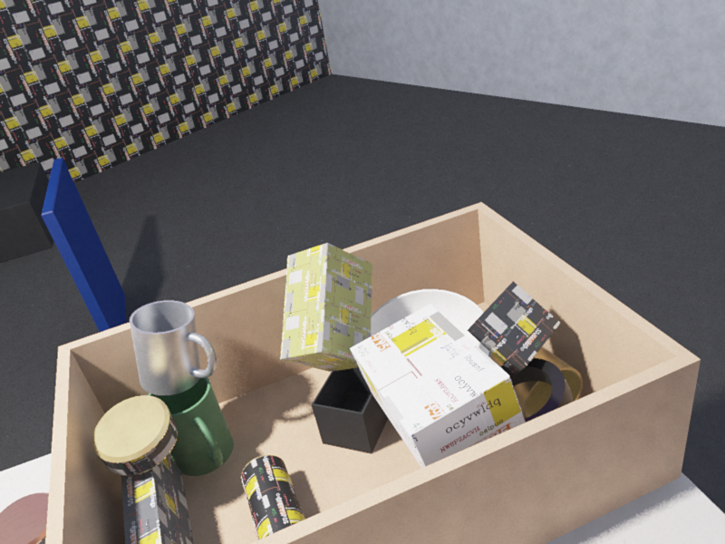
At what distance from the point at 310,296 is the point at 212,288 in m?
1.913

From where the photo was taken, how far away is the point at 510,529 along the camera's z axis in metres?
0.603

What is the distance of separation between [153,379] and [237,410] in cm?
16.9

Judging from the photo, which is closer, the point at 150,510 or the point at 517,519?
the point at 517,519

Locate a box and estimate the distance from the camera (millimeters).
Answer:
(514, 327), 703 millimeters

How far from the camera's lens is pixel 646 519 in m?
0.643

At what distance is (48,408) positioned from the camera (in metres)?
2.086

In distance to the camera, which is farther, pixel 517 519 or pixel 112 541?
pixel 112 541

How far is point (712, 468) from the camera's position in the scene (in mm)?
1497

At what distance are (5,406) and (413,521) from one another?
204.2 centimetres

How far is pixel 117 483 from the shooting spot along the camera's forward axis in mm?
770

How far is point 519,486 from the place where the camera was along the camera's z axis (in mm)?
575

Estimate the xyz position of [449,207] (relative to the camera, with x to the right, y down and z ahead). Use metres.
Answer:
(0.392, -0.290, 2.798)

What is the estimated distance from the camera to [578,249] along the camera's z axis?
7.723ft

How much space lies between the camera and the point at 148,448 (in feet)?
2.167

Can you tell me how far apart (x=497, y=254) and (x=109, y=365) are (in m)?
0.542

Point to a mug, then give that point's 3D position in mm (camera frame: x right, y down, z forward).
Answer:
(169, 350), at (-222, 90, 718)

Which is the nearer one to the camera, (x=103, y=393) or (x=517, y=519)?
(x=517, y=519)

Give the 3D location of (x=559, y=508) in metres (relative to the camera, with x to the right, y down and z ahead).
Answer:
(0.195, 0.233, 0.617)
